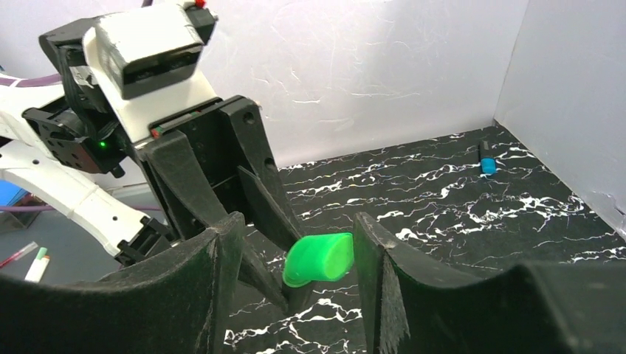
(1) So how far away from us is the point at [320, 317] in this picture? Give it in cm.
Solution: around 50.0 cm
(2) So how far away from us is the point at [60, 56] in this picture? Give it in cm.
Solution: around 20.2 cm
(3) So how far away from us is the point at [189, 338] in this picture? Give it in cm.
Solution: around 8.3 cm
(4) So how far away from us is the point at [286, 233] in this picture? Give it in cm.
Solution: around 20.6 cm
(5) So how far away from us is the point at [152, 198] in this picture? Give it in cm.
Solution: around 75.0 cm
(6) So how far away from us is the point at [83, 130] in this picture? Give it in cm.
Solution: around 26.4 cm
